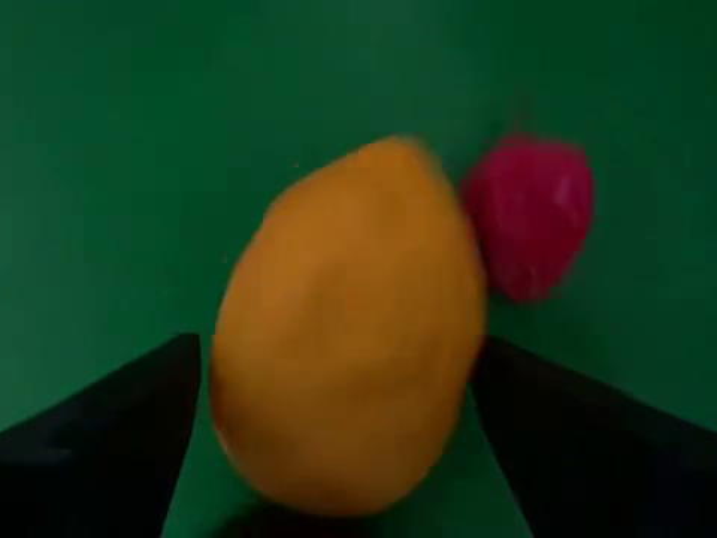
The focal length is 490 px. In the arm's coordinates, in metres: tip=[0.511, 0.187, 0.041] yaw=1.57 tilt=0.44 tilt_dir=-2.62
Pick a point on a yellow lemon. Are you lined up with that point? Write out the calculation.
Yellow lemon: at (347, 329)
Spot straight below the gripper: (347, 358)
Offset right in the picture ≈ 0.003 m
Offset up in the picture ≈ 0.008 m
Picture right, in the arm's axes = (cos(yaw), sin(yaw)) = (cos(1.57), sin(1.57)) = (0.001, 1.000)
Picture up, in the arm's axes = (-sin(yaw), cos(yaw)) = (-1.000, 0.001)
Move = offset right × picture right + offset up × picture up = 0.003 × (0.001, 1.000) + 0.008 × (-1.000, 0.001) = (-0.008, 0.003) m
New position = tip + move = (0.511, 0.187) + (-0.008, 0.003) = (0.503, 0.190) m
Distance to move = √((-0.008)² + 0.003²) = 0.009 m
Lined up (within 0.02 m)? 0.009 < 0.02, so yes
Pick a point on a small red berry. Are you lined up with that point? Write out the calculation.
Small red berry: at (531, 212)
Spot straight below the gripper: (347, 358)
Offset right in the picture ≈ 0.040 m
Offset up in the picture ≈ 0.032 m
Picture right, in the arm's axes = (cos(yaw), sin(yaw)) = (cos(1.57), sin(1.57)) = (0.001, 1.000)
Picture up, in the arm's axes = (-sin(yaw), cos(yaw)) = (-1.000, 0.001)
Move = offset right × picture right + offset up × picture up = 0.040 × (0.001, 1.000) + 0.032 × (-1.000, 0.001) = (-0.032, 0.040) m
New position = tip + move = (0.511, 0.187) + (-0.032, 0.040) = (0.479, 0.227) m
Distance to move = √((-0.032)² + 0.040²) = 0.051 m
Lined up (within 0.02 m)? 0.051 ≥ 0.02, so no
